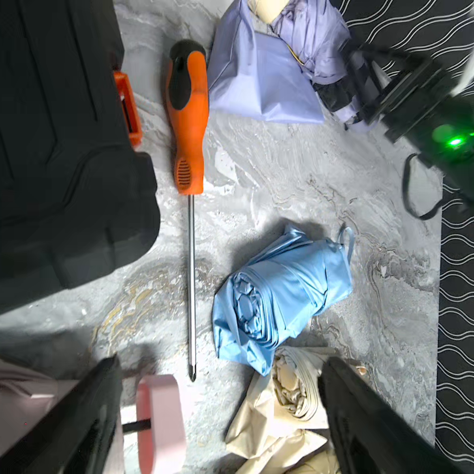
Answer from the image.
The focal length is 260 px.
Measuring how far the pink umbrella handle at (x=157, y=423) is from the light blue umbrella at (x=280, y=296), with the tape's end hooked on the pink umbrella handle at (x=157, y=423), which way does the tape run across the photo: right or left? right
Which way would a fan aimed from the pink umbrella handle at (x=157, y=423) at the light blue umbrella at (x=280, y=296) push the air, right or left as seen by the camera? right
Picture a shutter sliding up over the image from the bottom. Which gets covered first: the cream umbrella at (x=289, y=394) or the light blue umbrella at (x=280, y=296)? the cream umbrella
Printing this photo line by line beginning at the top, would the cream umbrella at (x=289, y=394) start printing later than the light blue umbrella at (x=280, y=296)? yes
